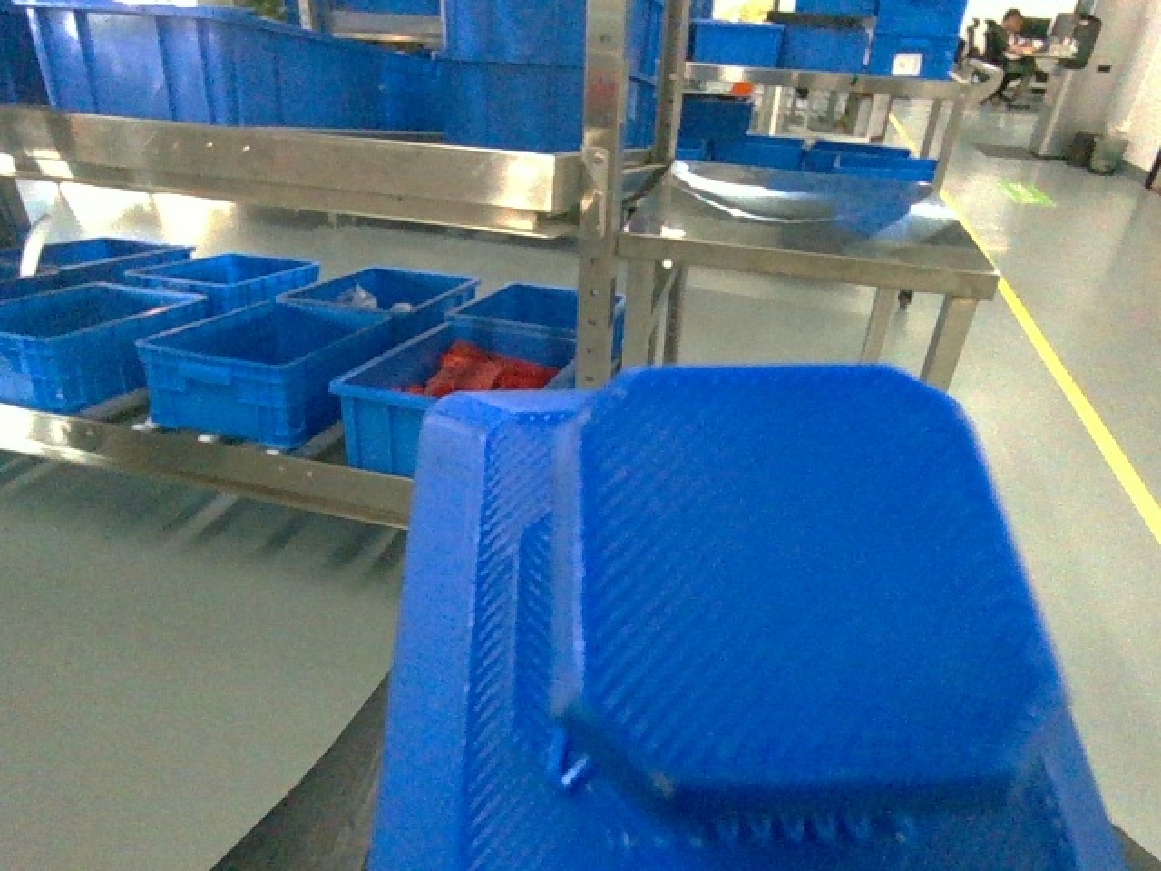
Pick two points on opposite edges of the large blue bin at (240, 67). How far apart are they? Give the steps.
True size ≈ 64.0 cm
Edge pixels: (41, 57), (411, 76)
Size in the image = √((411 − 41)² + (76 − 57)²) = 370 px
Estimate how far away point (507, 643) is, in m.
0.07
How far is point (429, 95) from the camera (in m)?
1.62
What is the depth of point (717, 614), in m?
0.06
